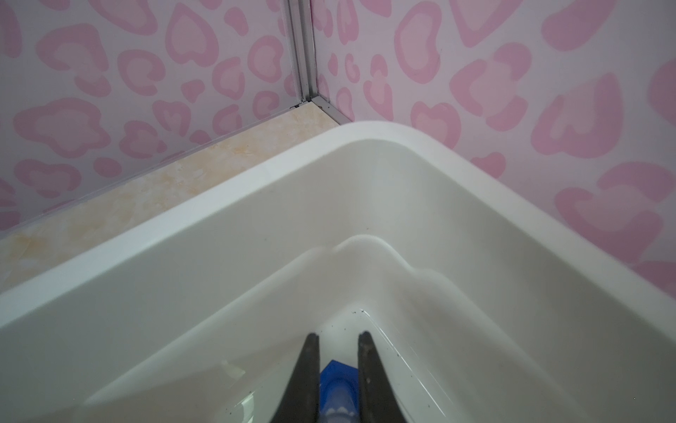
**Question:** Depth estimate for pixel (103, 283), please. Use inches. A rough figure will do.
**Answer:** 3 inches.

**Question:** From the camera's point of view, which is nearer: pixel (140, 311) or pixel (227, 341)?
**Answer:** Pixel (140, 311).

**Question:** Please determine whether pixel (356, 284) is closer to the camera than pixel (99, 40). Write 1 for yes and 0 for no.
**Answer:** 1

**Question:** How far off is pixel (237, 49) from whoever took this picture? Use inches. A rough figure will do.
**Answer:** 16 inches.

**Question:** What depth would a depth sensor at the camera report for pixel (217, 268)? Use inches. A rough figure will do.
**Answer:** 4 inches.

